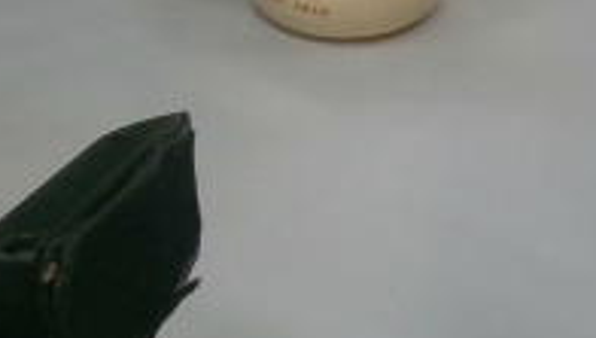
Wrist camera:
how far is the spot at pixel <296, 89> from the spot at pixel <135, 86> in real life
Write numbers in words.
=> Seven centimetres.
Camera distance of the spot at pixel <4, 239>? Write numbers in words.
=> Seven centimetres.
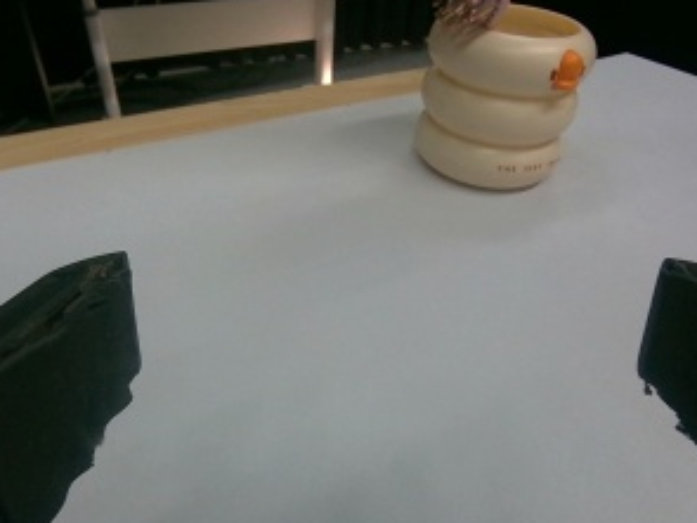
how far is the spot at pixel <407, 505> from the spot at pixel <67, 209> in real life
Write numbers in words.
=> Twenty-five centimetres.
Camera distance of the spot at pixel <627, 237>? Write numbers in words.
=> Thirty-two centimetres.
